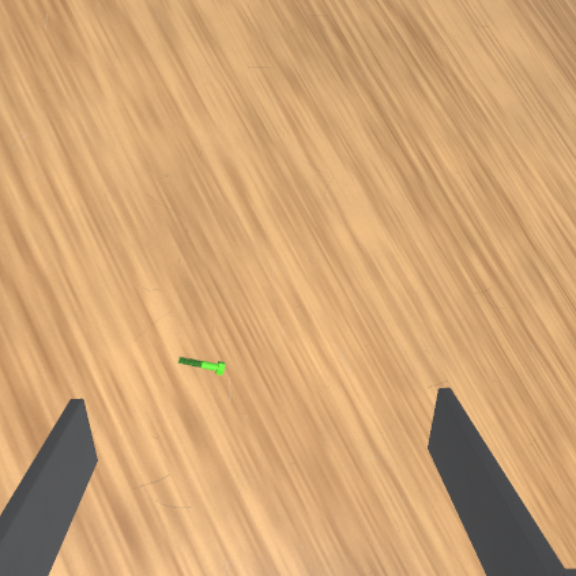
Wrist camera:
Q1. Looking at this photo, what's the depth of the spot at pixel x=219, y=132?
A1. Roughly 215 millimeters.

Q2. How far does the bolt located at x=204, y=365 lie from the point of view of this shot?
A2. It's 173 millimeters away.

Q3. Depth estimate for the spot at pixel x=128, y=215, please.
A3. 186 millimeters from the camera.

